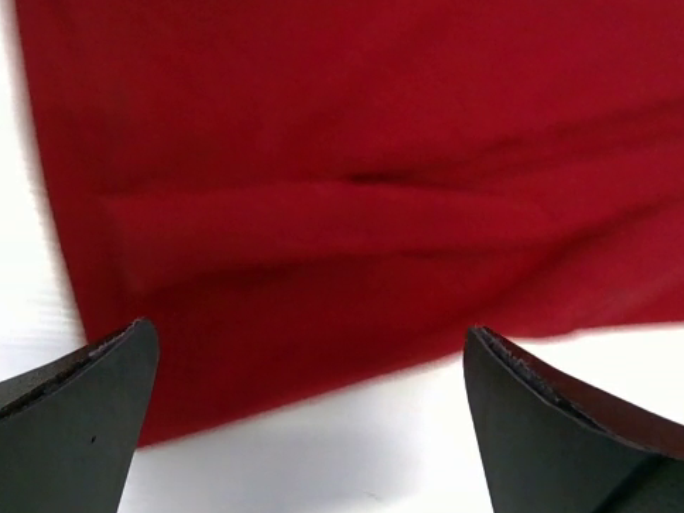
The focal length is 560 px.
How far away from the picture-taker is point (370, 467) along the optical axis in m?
0.241

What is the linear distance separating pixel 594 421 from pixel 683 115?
271mm

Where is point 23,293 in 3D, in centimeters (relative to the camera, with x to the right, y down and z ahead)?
(-11.8, 1.4, 20.1)

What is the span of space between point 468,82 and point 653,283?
0.139m

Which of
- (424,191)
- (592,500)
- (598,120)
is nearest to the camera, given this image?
(592,500)

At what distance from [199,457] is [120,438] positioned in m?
0.105

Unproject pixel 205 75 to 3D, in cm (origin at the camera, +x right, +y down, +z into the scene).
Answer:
(-5.2, -6.9, 21.2)

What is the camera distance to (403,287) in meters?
0.243

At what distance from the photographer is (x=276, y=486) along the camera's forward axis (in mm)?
229

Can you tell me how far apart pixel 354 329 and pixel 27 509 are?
0.526ft

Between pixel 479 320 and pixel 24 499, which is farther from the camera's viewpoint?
pixel 479 320

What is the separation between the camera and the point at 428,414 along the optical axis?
0.818ft

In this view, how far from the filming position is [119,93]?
206 millimetres

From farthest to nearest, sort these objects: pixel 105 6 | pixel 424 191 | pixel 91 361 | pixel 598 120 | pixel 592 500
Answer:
pixel 598 120 → pixel 424 191 → pixel 105 6 → pixel 91 361 → pixel 592 500

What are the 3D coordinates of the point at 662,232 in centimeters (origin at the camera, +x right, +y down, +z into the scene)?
(16.4, -1.2, 28.5)

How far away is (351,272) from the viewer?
9.25 inches

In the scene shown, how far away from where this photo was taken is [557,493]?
9.0cm

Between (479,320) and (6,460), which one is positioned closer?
(6,460)

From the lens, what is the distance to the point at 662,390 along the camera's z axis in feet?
0.955

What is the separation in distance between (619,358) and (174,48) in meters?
0.254

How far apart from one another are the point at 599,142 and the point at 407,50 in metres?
0.111

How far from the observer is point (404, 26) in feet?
0.777
